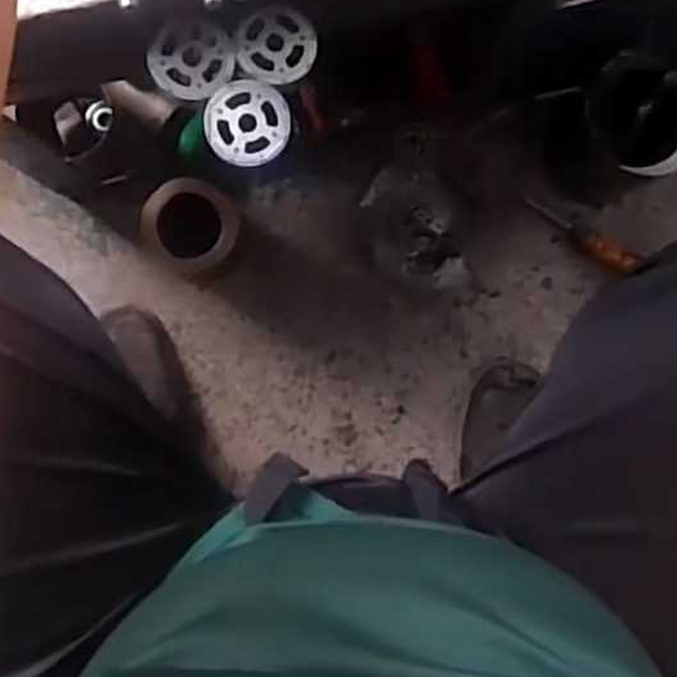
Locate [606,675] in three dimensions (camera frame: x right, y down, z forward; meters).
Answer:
(0.121, 0.152, 0.387)

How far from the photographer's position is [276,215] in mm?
930

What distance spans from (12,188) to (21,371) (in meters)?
0.49

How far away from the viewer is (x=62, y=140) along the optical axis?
88.6cm

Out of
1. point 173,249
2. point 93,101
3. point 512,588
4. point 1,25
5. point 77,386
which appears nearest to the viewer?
point 1,25

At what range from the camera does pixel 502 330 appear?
92.7 cm

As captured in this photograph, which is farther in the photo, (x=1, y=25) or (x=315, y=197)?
(x=315, y=197)

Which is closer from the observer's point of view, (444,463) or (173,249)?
(173,249)

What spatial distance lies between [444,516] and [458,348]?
415 mm

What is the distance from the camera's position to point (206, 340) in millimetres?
914

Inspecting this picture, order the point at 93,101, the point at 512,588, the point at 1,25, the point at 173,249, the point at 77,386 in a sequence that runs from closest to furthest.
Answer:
the point at 1,25
the point at 512,588
the point at 77,386
the point at 173,249
the point at 93,101

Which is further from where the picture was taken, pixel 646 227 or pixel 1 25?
pixel 646 227

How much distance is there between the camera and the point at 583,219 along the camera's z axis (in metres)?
0.93

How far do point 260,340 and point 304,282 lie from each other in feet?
0.26

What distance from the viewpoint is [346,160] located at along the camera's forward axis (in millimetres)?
939

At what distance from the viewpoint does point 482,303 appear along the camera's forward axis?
0.93 m

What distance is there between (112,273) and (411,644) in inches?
25.05

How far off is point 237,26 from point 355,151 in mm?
425

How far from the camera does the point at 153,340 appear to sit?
887mm

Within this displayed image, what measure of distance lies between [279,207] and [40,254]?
267 mm

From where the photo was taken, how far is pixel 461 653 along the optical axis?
384 millimetres

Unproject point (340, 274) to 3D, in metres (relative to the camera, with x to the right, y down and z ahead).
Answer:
(0.002, -0.068, 0.898)

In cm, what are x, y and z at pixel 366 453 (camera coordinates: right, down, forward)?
(3.0, 12.5, 92.0)
